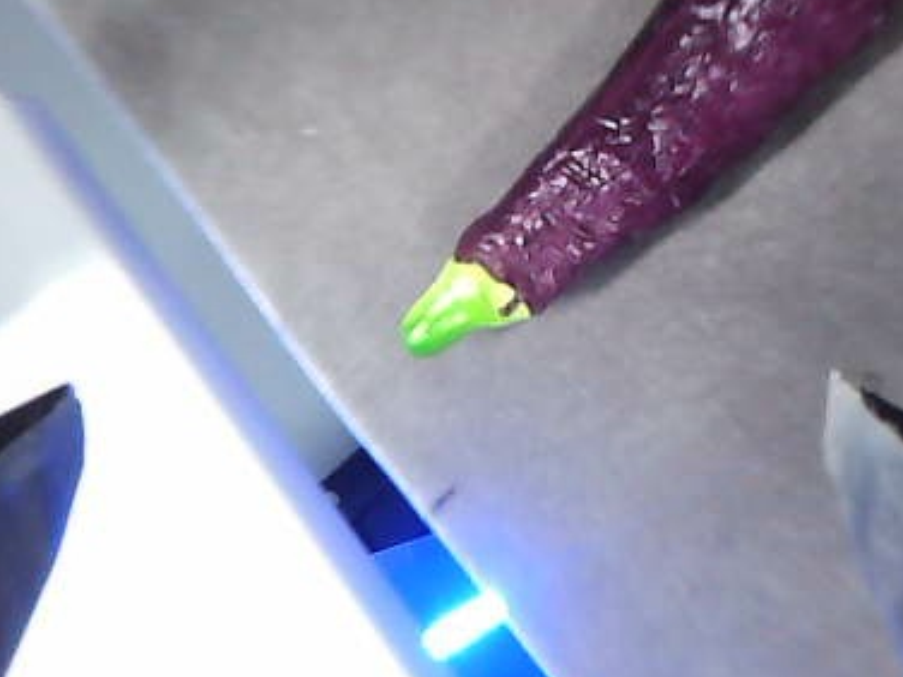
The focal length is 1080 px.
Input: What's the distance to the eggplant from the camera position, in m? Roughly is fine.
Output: 0.24 metres
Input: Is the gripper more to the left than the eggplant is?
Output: Yes
